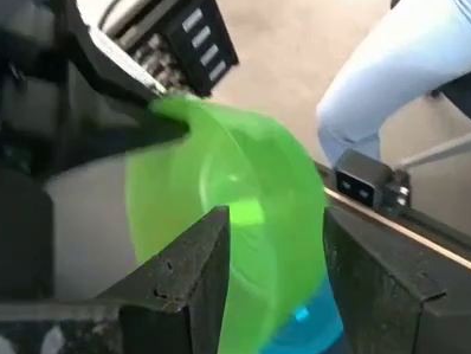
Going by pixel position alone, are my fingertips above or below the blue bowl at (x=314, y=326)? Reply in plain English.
In the shot, the fingertips are above the blue bowl at (x=314, y=326).
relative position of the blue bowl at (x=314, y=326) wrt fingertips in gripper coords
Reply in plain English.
That's 0.050 m to the right, 0.192 m down and 0.159 m forward.
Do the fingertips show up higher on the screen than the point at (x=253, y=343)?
Yes.
